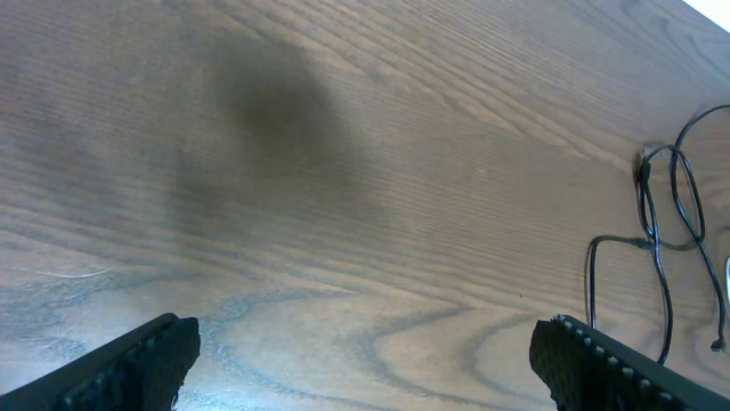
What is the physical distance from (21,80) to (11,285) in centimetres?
12.1

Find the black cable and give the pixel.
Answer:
(655, 223)

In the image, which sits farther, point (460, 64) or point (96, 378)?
point (460, 64)

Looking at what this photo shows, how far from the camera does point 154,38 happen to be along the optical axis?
0.255 m

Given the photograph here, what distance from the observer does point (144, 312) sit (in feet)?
0.734

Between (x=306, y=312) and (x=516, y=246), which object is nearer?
(x=306, y=312)

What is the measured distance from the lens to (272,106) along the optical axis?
0.919 feet

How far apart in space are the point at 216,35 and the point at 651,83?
0.563 m

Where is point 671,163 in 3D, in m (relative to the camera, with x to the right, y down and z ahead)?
(0.409, -0.057, 0.493)

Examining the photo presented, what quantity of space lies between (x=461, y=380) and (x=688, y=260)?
37.9 centimetres

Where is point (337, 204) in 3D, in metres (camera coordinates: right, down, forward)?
(-0.024, -0.001, 0.287)

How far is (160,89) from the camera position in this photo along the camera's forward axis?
0.820ft

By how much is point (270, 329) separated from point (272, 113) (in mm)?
156

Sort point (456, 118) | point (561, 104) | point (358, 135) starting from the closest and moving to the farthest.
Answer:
point (358, 135) → point (456, 118) → point (561, 104)

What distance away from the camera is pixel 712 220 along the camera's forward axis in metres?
0.510

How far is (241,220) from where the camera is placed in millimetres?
256

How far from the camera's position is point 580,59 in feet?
1.482

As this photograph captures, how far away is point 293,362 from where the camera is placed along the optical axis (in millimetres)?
254
